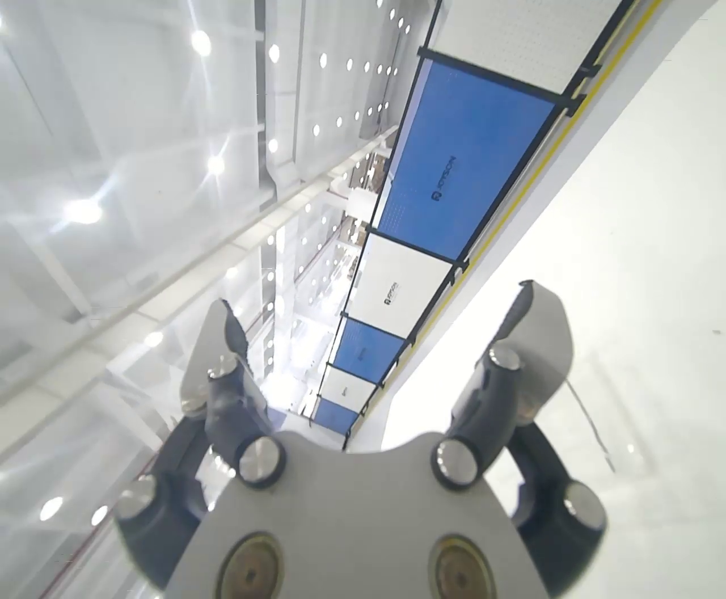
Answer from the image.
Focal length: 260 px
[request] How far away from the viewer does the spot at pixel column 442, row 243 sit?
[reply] 2.32 m
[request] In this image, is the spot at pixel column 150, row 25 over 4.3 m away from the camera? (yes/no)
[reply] No
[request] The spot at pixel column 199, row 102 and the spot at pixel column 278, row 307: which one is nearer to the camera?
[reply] The spot at pixel column 199, row 102
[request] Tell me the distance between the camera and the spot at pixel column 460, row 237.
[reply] 2.25 m
